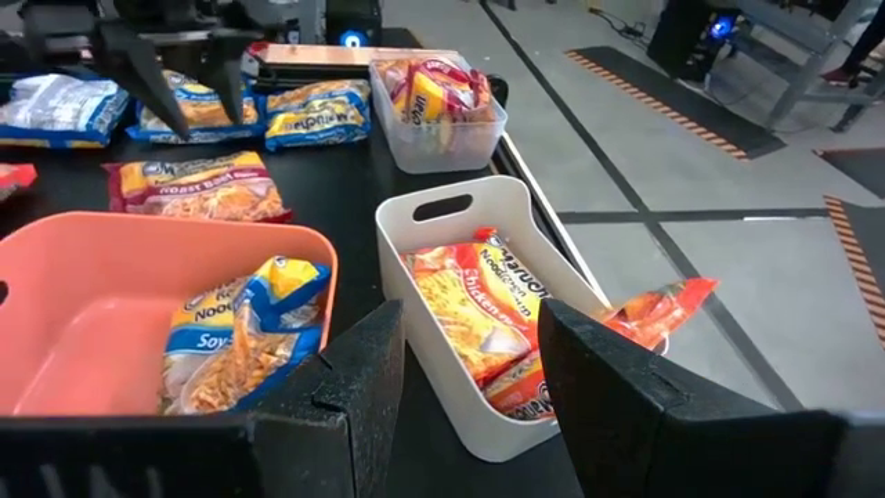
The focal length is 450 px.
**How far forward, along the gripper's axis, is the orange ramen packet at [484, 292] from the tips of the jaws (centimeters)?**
About 21.9 cm.

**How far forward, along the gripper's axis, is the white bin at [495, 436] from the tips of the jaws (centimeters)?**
About 10.4 cm.

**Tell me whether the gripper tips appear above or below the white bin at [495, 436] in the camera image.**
Above.

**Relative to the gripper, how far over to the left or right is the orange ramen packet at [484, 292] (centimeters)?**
2.4 cm to the right.

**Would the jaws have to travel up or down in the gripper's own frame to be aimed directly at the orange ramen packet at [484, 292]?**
Down.

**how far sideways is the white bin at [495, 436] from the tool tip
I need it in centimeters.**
2.1 cm to the right.

